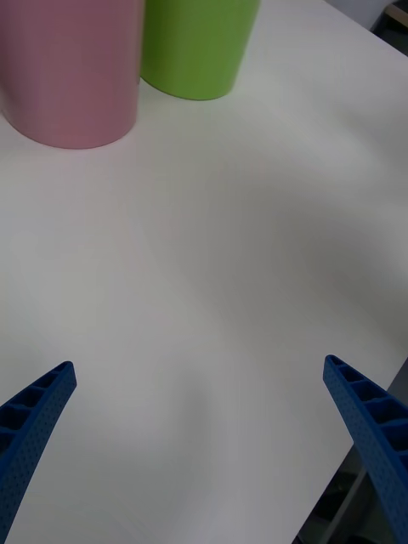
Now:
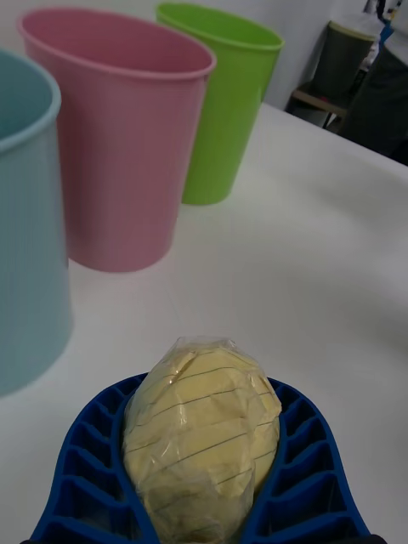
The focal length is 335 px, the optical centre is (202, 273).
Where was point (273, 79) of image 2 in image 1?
out of view
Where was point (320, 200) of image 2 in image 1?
[342, 121]
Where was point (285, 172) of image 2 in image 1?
[313, 84]
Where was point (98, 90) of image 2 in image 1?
out of view
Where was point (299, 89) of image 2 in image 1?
[397, 3]
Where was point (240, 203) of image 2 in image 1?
[237, 106]
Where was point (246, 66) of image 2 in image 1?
out of view
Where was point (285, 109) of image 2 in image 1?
[371, 29]
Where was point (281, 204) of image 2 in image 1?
[289, 116]
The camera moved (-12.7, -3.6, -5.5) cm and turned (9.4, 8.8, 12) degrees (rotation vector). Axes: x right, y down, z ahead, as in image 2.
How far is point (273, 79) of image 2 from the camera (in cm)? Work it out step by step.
Same point in image 1: out of view, so can't triangulate
Depth ≈ 114.3 cm
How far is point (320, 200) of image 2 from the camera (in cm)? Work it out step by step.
Same point in image 1: (342, 121)
Lens distortion: small
With the camera's turn undone = (342, 121) rotated by (-9.4, -8.8, -12) degrees = (253, 170)
Parallax in x = 253 − 320 = -67 px
Pixels from centre = 253 − 202 = 51 px
Depth = (focal length × move right − pixels from centre × move ahead) ÷ parallax = (335 × (-12.7) − 51 × (-5.5)) ÷ (-67) = (-4254.5 − (-280.5)) ÷ (-67) = -3974 ÷ (-67) = 59.3 cm
